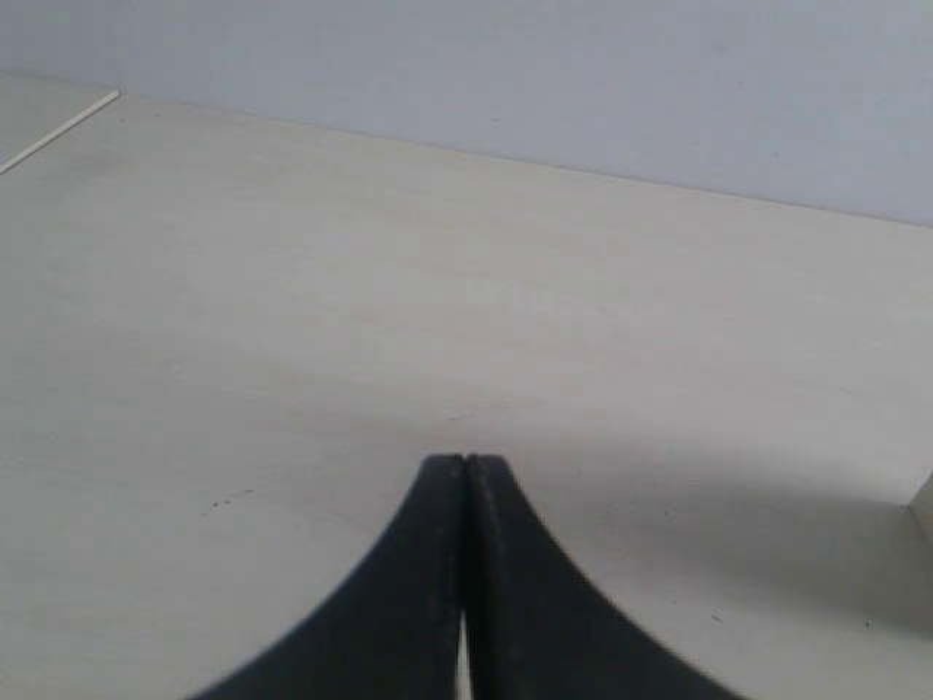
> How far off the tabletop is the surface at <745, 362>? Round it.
Roughly 0 cm
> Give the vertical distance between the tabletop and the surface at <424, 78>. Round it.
Roughly 6 cm
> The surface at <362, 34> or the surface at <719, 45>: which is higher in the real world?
The surface at <719, 45>
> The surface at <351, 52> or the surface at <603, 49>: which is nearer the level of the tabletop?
The surface at <351, 52>
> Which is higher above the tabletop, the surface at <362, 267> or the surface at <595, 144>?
The surface at <595, 144>
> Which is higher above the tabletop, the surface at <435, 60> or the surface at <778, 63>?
The surface at <778, 63>
